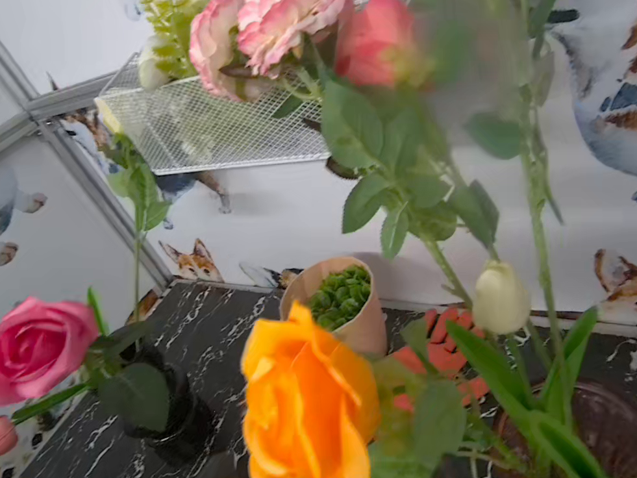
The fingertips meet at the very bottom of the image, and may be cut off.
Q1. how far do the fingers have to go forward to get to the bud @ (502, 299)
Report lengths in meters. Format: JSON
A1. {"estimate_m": 0.150}

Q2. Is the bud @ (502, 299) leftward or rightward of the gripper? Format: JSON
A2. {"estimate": "right"}

